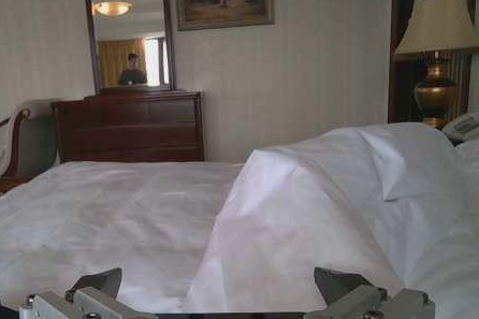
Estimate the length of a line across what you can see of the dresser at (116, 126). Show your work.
Physical span ≈ 112.1 cm
Opposite edges: (57, 126), (201, 126)
Span in pixels = 201 − 57 = 144 px
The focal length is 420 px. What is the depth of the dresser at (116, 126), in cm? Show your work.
Distance from the camera = focal length × physical span / span in pixels = 420 × 112.1 / 144 = 327.0 cm
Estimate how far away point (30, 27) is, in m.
3.595
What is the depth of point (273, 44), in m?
3.501
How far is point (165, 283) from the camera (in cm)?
70.7
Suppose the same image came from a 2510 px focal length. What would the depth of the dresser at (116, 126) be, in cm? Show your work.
Distance from the camera = focal length × physical span / span in pixels = 2510 × 112.1 / 144 = 1954.0 cm
